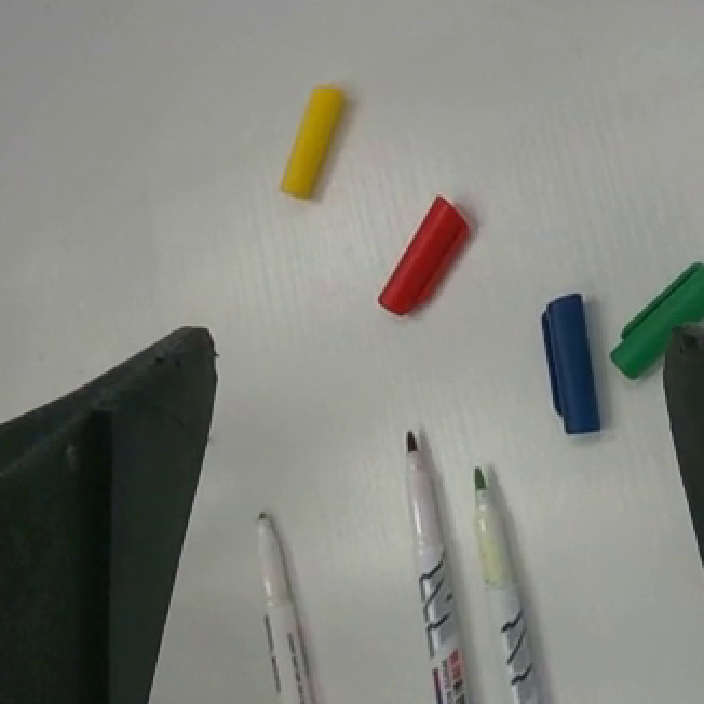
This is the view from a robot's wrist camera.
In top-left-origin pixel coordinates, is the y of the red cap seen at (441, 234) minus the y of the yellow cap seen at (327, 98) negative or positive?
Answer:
Positive.
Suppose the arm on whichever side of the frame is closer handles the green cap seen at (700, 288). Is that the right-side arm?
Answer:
Yes.
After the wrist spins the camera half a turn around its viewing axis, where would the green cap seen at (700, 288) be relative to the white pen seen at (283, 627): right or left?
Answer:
Left.
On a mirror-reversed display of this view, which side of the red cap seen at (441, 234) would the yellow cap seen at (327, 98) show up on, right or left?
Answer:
Right.
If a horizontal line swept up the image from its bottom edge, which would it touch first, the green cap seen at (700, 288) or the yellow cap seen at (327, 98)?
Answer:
The green cap.
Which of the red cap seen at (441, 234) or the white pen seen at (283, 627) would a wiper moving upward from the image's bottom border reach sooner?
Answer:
The white pen.
